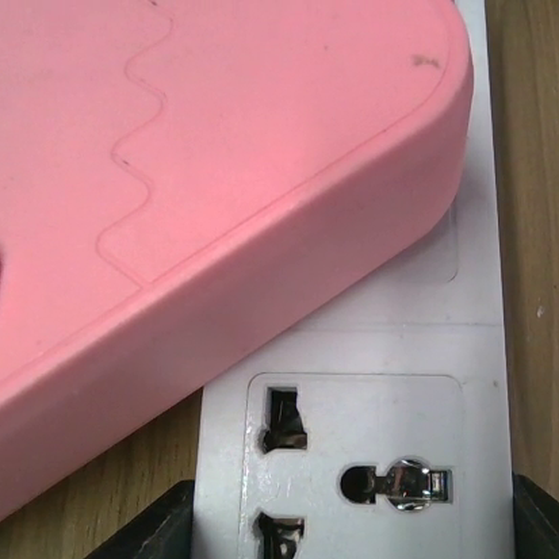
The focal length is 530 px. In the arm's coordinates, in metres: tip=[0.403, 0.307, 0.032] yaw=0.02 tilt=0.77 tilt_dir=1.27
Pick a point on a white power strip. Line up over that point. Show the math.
White power strip: pixel (353, 504)
Spot straight below the gripper: (351, 508)
Gap right in the picture ~ -0.005 m
Gap up in the picture ~ 0.001 m
Picture right, in the arm's axes = (cos(yaw), sin(yaw)) = (cos(0.02), sin(0.02)) = (1.000, 0.020)
Picture up, in the arm's axes = (-sin(yaw), cos(yaw)) = (-0.020, 1.000)
Move = gap right * picture right + gap up * picture up = -0.005 * (1.000, 0.020) + 0.001 * (-0.020, 1.000) = (-0.005, 0.001) m
Target = tip + move = (0.403, 0.307) + (-0.005, 0.001) = (0.398, 0.308) m
Length of the move = sqrt((-0.005)**2 + 0.001**2) = 0.005 m
Lined up before the move (within 0.02 m)? 0.005 < 0.02, so yes
